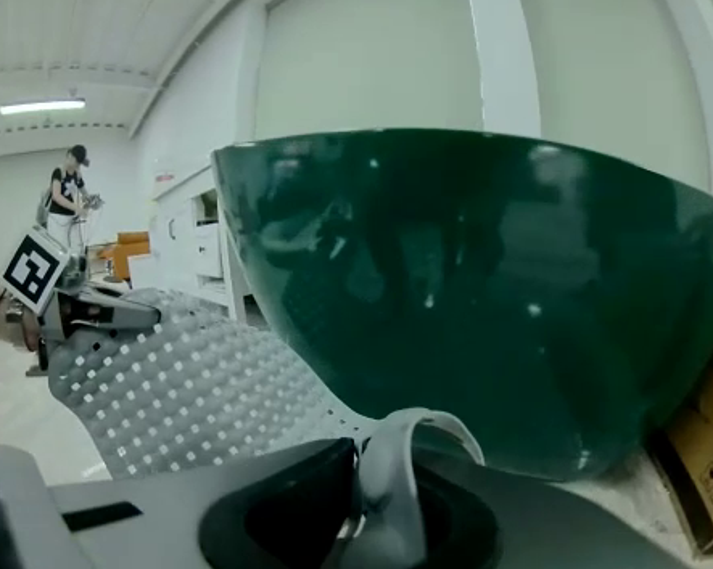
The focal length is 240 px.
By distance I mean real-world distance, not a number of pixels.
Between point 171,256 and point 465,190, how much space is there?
61.95 inches

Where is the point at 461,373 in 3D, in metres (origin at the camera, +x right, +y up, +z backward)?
(0.152, -0.127, -0.317)

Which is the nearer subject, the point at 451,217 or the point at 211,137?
the point at 451,217

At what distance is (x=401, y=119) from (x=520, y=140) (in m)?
1.05

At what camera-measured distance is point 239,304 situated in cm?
97.7

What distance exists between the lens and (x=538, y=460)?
0.957 ft

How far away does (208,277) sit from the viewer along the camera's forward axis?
3.532ft

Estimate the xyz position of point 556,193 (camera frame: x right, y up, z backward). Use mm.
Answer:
(206, 102, -207)

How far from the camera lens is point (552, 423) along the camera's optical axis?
0.27m

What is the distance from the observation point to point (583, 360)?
23.1 centimetres

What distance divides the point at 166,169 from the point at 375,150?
253.9 centimetres

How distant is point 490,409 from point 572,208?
0.969 feet

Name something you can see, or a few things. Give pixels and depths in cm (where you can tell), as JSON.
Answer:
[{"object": "far-off person", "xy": [63, 188]}, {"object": "tub", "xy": [493, 291], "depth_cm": 26.8}, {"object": "mat", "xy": [388, 508]}]

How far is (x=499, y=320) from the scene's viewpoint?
0.897 ft

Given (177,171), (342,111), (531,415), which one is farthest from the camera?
(177,171)

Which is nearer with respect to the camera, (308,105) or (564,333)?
(564,333)

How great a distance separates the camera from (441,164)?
0.26 m

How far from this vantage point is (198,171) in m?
0.93
